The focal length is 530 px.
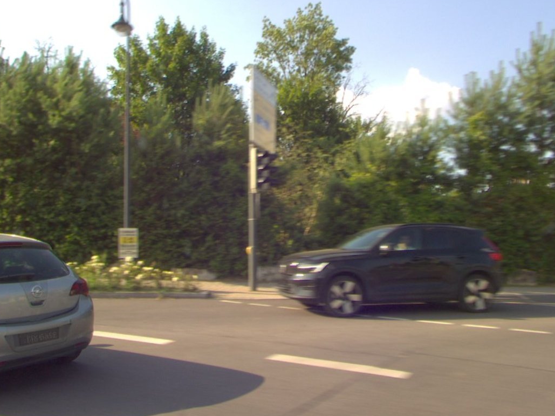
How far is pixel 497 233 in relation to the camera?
15.3m

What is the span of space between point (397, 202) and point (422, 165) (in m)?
1.40

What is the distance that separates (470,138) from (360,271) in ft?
25.9

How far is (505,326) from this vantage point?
844cm

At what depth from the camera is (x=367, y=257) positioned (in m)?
9.32

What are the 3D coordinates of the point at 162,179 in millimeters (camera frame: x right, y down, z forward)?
(-3299, -794, 15057)

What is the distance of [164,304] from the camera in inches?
418

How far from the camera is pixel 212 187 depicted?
48.8 feet

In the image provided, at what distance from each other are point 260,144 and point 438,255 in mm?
5342

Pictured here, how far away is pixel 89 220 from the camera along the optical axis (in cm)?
1510

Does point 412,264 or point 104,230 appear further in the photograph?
point 104,230

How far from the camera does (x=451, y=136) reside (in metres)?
15.9

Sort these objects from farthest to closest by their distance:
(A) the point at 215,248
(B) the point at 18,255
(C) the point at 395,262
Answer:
1. (A) the point at 215,248
2. (C) the point at 395,262
3. (B) the point at 18,255

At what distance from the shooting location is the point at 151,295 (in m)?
11.6

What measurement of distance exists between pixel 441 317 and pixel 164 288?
5.95 m

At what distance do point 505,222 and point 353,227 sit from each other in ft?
14.5

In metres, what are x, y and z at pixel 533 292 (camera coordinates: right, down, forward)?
(6.69, 2.15, 14.04)

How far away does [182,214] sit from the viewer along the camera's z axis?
14.5 metres

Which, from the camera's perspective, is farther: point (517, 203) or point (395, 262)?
point (517, 203)

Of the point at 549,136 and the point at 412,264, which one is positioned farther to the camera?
the point at 549,136

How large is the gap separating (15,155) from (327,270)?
11261mm

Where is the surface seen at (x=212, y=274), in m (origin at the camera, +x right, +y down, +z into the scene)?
(-1.83, 1.79, 14.67)

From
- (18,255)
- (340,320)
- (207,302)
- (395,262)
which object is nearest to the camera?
(18,255)
